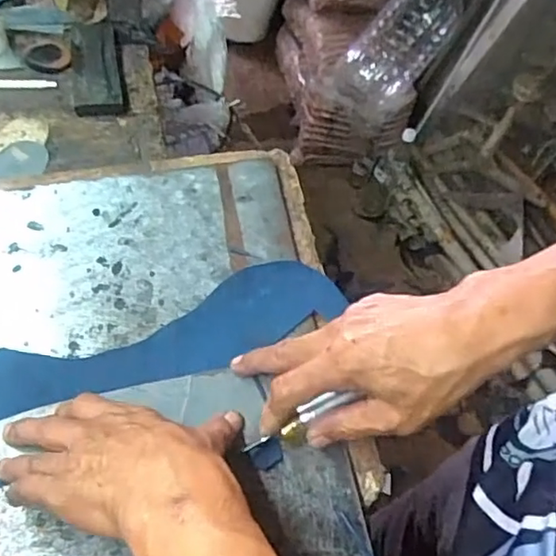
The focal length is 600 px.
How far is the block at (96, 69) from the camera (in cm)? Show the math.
Edges: (92, 23), (101, 115)
Real size ≈ 10.4 cm
Apparent size = sqrt((101 - 92)^2 + (115 - 23)^2) = 92 px
Distance = focal length * real size / apparent size = 600 * 10.4 / 92 = 67.8 cm
